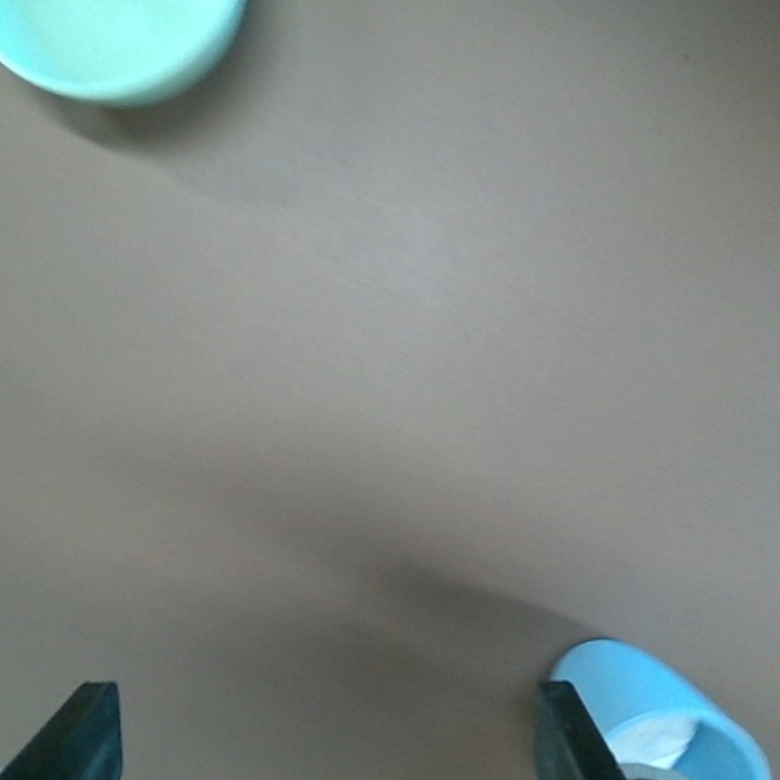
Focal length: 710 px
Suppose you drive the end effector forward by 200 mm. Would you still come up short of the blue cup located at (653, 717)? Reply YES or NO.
NO
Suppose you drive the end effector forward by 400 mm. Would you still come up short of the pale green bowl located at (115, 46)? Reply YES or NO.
NO
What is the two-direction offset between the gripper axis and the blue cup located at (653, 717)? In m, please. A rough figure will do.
Aligning the claw with the blue cup located at (653, 717) in the tool frame takes 0.13 m to the right and 0.07 m down.
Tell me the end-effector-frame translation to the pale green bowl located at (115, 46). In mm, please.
The hand-frame displacement from the fingertips to the pale green bowl located at (115, 46) is 119 mm to the left, 236 mm up and 207 mm forward.
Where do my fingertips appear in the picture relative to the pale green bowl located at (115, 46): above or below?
In the picture, the fingertips are below the pale green bowl located at (115, 46).
